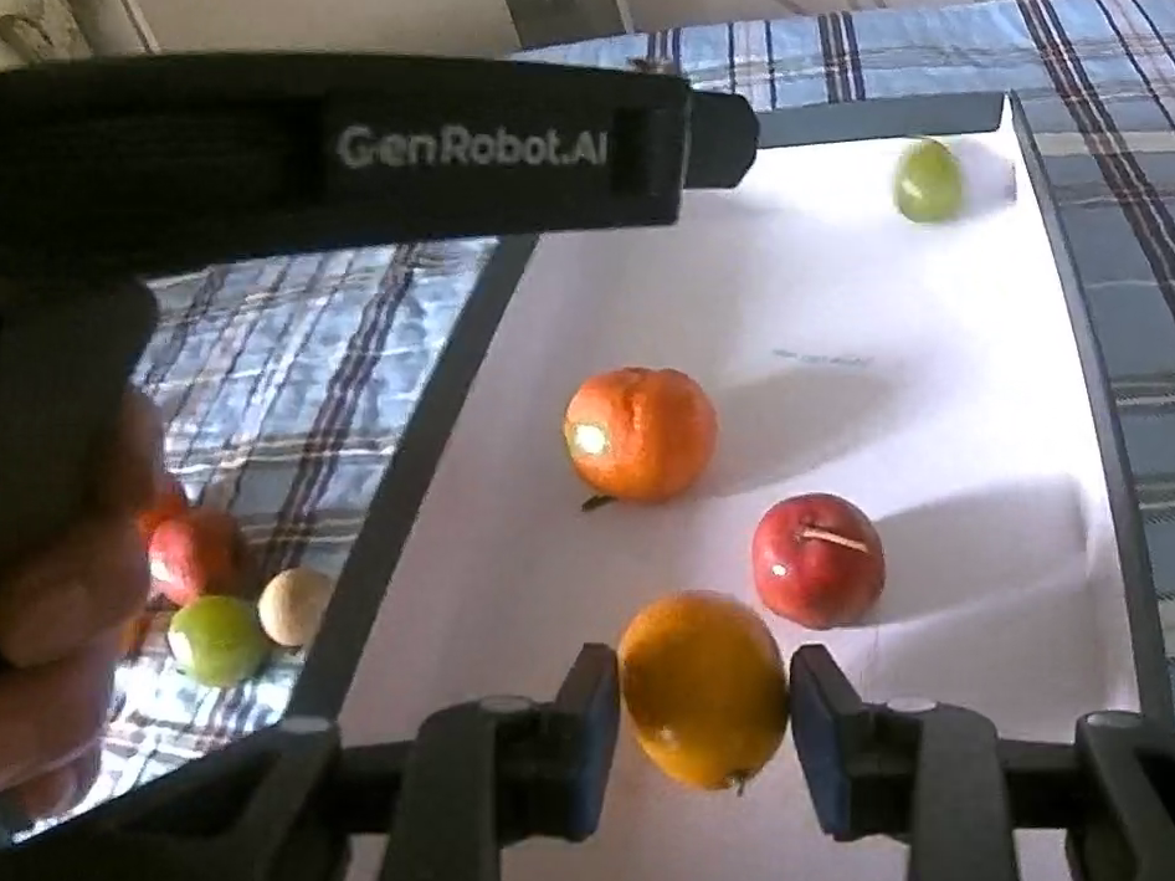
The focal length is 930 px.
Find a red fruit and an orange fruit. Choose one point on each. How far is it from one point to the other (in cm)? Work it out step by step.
Red fruit: pixel (817, 554), depth ≈ 19.3 cm
Orange fruit: pixel (699, 661), depth ≈ 12.7 cm
Difference across the image ≈ 2.6 cm
Depth difference = 19.3 - 12.7 = 6.6 cm
Straight-line distance = √(difference across the image² + depth difference²) = √(2.6² + 6.6²) = 7.1 cm
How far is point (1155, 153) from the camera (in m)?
0.317
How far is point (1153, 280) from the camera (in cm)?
27.0
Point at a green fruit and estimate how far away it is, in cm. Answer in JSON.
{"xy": [217, 639], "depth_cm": 23.4}
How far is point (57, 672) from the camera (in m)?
0.110
